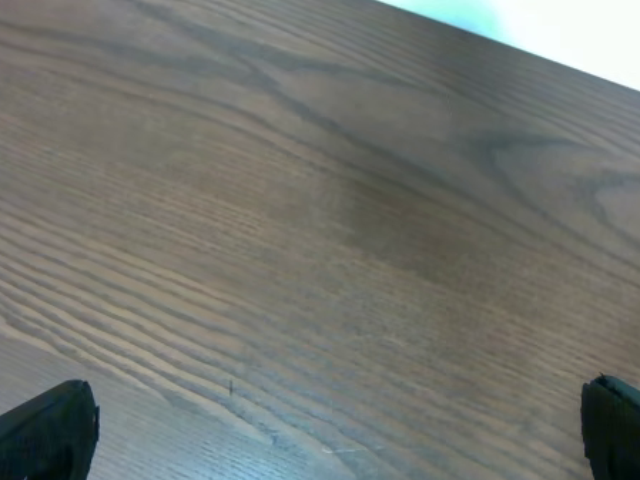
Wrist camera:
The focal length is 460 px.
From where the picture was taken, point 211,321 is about 0.333 m away.
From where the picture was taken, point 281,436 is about 0.311 m away.
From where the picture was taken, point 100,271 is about 0.347 m away.
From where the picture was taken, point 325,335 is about 0.326 m away.
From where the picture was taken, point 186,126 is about 0.373 m away.
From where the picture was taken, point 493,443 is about 0.301 m away.
